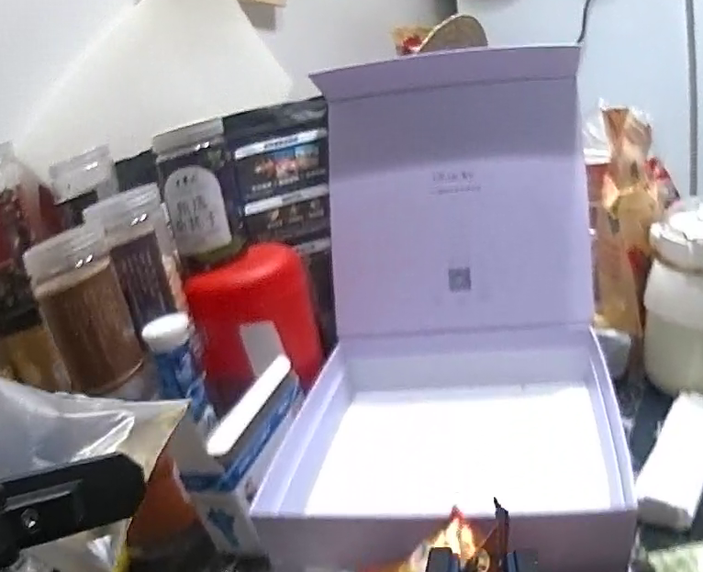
Looking at the surface at (418, 287) and the surface at (217, 29), the one further back is the surface at (217, 29).
Looking at the surface at (350, 172) and the surface at (166, 529), the one further back is the surface at (350, 172).
Looking at the surface at (239, 11) and the surface at (93, 15), the one further back is the surface at (239, 11).
From the look of it, the surface at (394, 184) is 49.2 cm from the camera.
